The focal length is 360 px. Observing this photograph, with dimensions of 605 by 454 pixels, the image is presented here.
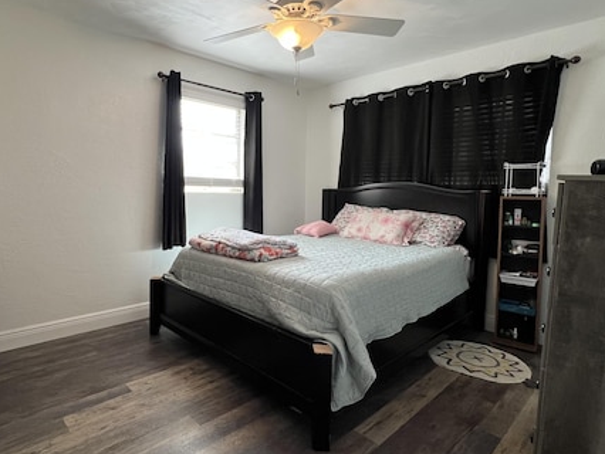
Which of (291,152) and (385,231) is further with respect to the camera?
(291,152)

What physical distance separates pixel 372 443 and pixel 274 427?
47 cm

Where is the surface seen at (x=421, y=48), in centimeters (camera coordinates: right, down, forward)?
(103, -161, 332)

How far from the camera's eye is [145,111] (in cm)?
300

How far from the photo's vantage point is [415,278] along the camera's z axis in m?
2.42

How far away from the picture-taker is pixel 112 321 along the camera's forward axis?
295 cm

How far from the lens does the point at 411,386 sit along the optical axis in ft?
7.73

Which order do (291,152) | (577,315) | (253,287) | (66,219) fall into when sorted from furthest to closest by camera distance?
(291,152) > (66,219) > (253,287) > (577,315)

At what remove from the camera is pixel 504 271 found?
3.17 m

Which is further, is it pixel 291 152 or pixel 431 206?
pixel 291 152

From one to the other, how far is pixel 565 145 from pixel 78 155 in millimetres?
3789

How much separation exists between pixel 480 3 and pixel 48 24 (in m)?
3.05

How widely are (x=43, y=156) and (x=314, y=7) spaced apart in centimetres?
217

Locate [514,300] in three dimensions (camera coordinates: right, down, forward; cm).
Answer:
(164, 56, 314)

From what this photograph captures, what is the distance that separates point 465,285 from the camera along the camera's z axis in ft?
10.2

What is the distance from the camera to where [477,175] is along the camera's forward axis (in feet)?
11.0

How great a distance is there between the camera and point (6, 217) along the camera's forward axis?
7.63ft

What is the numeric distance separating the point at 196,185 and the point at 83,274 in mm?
1307

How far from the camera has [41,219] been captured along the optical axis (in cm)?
249

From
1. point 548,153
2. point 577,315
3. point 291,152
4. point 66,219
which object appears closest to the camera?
point 577,315

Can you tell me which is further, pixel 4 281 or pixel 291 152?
pixel 291 152

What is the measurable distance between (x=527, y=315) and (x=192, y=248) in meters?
2.61

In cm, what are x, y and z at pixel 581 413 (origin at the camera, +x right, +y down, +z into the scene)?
(90, 61, 135)
